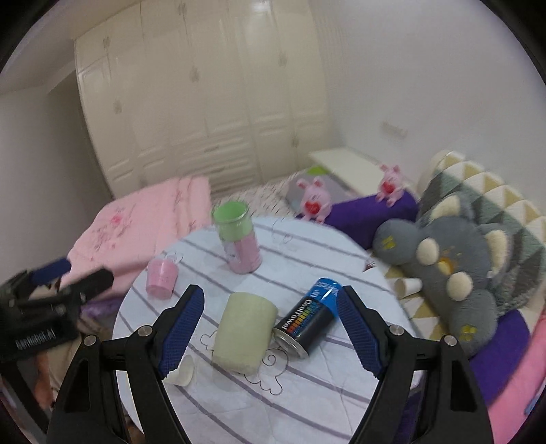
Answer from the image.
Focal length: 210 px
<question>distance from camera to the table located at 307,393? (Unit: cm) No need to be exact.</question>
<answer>21cm</answer>
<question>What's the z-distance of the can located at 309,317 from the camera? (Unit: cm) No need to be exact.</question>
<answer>25cm</answer>
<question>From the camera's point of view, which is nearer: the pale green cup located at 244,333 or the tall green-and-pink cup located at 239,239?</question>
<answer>the pale green cup</answer>
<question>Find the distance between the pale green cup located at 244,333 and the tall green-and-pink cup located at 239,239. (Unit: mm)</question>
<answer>166mm</answer>
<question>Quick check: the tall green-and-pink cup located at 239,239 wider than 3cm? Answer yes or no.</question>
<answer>yes</answer>
